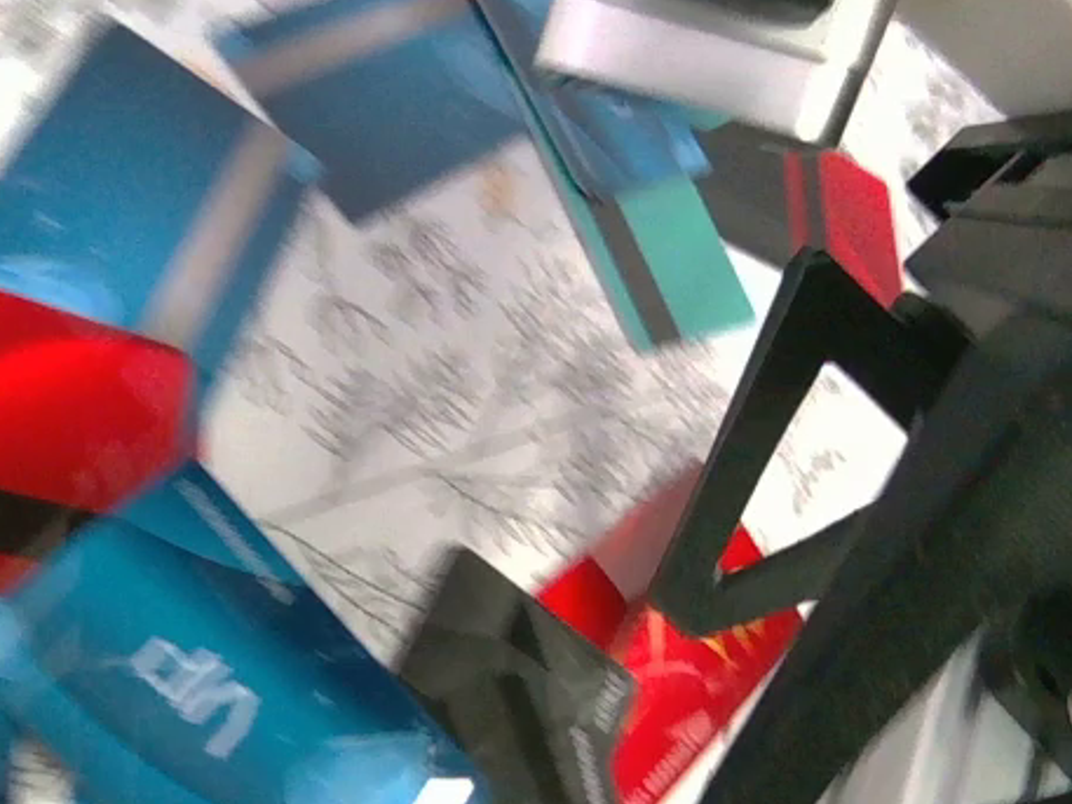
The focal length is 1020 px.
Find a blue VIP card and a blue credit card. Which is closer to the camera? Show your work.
Blue VIP card: pixel (139, 209), depth ≈ 19.9 cm
Blue credit card: pixel (181, 671), depth ≈ 17.2 cm
Comparison: 17.2 < 19.9
Answer: blue credit card
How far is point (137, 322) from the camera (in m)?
0.191
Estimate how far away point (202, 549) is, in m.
0.181
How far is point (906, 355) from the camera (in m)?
0.186
